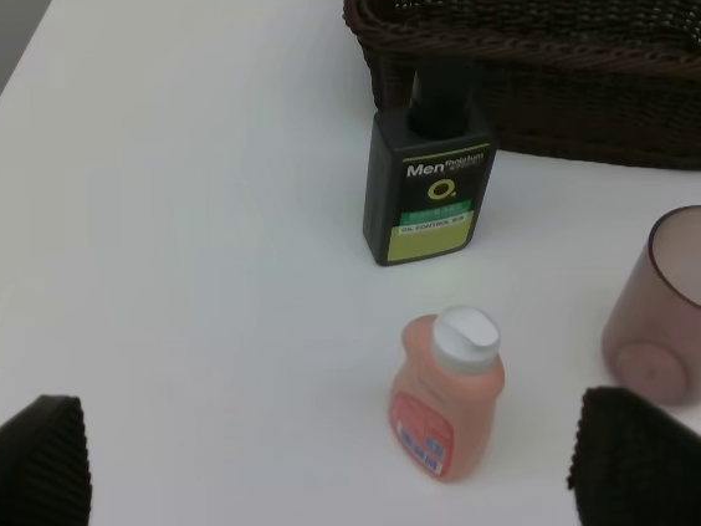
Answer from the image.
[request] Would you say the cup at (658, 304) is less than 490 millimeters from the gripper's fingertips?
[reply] Yes.
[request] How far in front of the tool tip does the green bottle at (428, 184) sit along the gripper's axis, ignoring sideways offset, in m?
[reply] 0.344 meters along the approach axis.
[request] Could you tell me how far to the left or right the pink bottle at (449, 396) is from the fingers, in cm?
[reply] For the pink bottle at (449, 396): 6.7 centimeters right.
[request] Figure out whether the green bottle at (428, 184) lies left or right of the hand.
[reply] The green bottle at (428, 184)? right.
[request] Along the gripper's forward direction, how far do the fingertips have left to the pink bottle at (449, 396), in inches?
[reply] That'd be 8.4 inches.
